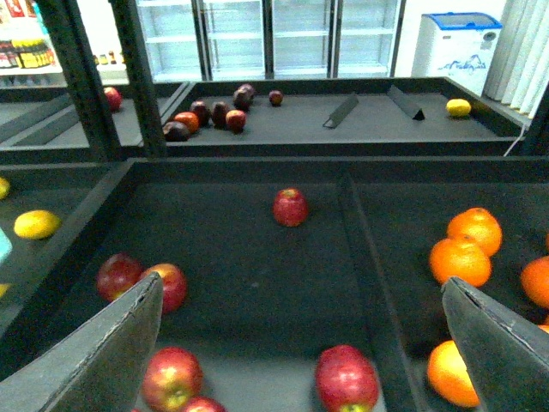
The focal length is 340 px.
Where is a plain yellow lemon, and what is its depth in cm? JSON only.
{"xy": [36, 224], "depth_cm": 76.1}
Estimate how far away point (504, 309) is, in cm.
8.2
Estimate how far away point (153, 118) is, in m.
0.93
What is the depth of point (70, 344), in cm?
6.9
